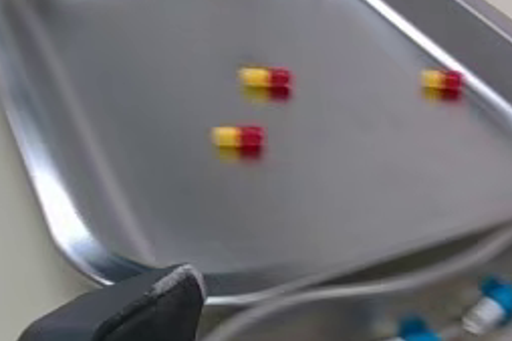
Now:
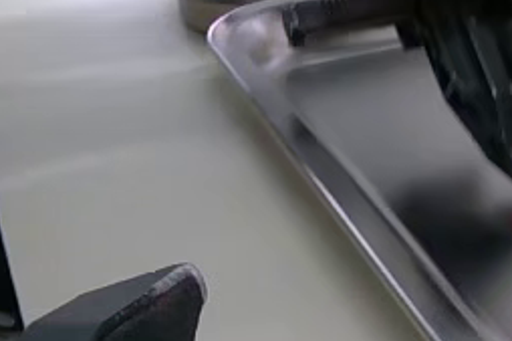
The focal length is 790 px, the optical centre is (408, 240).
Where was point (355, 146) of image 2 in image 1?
[64, 44]
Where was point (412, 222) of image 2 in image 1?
[85, 106]
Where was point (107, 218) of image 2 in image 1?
out of view
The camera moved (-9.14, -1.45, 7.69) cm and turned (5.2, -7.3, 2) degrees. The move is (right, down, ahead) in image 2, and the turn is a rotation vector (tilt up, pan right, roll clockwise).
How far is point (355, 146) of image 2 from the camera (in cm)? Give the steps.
Match in image 1: (64, 44)
Lens distortion: small
Without the rotation = (64, 44) rotated by (-5.2, 7.3, -2) degrees = (178, 135)
Disparity in x = 178 - 355 = -177 px
Pixels from centre = 178 - 408 = -230 px
Depth = (focal length * move right - pixels from centre * move ahead) / disparity = (790 * (-9.14) - (-230) * 7.69) / (-177) = (-7220.6 - (-1768.7)) / (-177) = -5451.9 / (-177) = 30.8 cm
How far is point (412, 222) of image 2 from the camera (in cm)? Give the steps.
Match in image 1: (85, 106)
Lens distortion: small
Without the rotation = (85, 106) rotated by (-5.2, 7.3, -2) degrees = (197, 192)
Disparity in x = 197 - 412 = -215 px
Pixels from centre = 197 - 408 = -211 px
Depth = (focal length * move right - pixels from centre * move ahead) / disparity = (790 * (-9.14) - (-211) * 7.69) / (-215) = (-7220.6 - (-1622.59)) / (-215) = -5598.01 / (-215) = 26.0 cm
